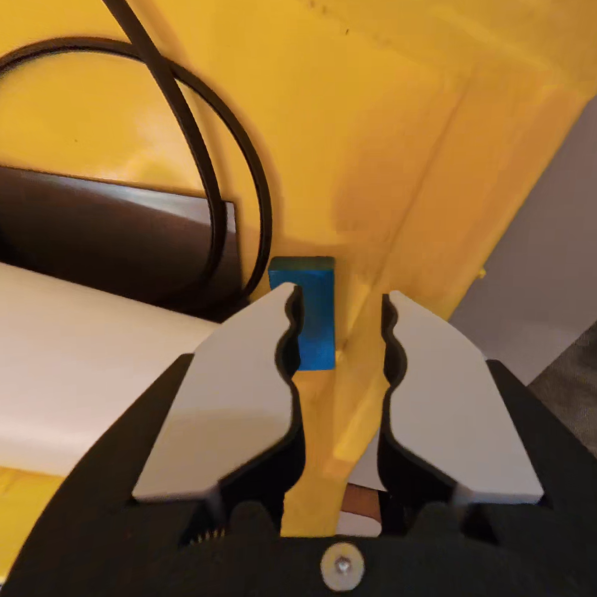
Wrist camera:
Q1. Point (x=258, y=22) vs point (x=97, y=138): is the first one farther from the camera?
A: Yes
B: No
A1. B

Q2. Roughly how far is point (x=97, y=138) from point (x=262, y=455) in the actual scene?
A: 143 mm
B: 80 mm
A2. A

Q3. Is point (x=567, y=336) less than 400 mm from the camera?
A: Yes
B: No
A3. A

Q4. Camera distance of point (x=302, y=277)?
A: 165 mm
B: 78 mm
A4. A

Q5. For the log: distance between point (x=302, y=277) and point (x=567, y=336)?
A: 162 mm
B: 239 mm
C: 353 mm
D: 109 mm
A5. A

